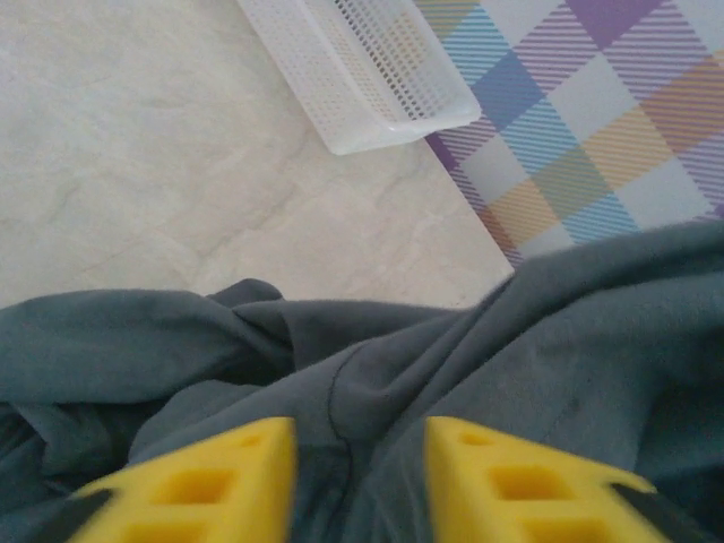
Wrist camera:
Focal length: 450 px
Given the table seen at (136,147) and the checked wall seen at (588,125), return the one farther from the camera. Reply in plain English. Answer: Looks like the checked wall.
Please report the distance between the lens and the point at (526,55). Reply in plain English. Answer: Around 65.7 cm.
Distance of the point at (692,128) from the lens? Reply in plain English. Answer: 57.5 cm.
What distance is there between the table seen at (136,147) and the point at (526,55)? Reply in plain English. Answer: Somewhere around 56.4 cm.
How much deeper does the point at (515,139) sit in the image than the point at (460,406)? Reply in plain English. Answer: Roughly 59.8 cm farther from the camera.
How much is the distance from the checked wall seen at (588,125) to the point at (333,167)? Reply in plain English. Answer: It comes to 39.0 cm.
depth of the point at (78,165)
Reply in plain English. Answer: I'd estimate 35.4 cm.
